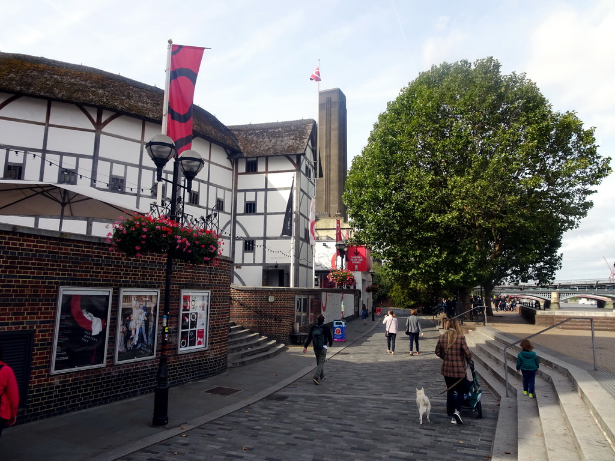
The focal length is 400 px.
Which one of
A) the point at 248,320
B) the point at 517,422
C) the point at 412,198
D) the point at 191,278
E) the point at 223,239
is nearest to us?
the point at 517,422

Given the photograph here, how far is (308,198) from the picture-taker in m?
28.3

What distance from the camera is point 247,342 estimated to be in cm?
1476

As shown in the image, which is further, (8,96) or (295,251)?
(295,251)

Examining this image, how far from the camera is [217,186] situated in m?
24.5

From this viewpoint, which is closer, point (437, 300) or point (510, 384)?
point (510, 384)

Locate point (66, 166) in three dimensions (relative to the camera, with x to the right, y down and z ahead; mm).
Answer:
(-10990, -2915, 18203)

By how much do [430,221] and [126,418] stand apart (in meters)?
16.2

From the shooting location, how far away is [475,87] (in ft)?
70.7

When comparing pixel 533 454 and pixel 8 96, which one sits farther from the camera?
pixel 8 96

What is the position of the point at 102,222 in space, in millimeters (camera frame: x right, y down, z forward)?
(-9372, -370, 18250)

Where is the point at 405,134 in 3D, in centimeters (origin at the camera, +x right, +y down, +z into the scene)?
(526, -516, 2139)

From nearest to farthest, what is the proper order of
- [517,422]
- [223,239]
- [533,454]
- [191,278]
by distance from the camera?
[533,454], [517,422], [191,278], [223,239]

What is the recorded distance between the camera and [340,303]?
95.0 feet

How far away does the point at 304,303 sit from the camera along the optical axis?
20.1m

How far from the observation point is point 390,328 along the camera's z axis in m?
15.7

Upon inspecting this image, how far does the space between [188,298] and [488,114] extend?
18614mm

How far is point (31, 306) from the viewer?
6.99m

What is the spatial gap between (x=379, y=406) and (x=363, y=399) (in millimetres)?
695

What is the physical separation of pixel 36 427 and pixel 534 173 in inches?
876

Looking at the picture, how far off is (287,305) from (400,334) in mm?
9083

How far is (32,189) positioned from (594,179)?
24456 mm

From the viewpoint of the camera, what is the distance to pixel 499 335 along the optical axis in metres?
15.1
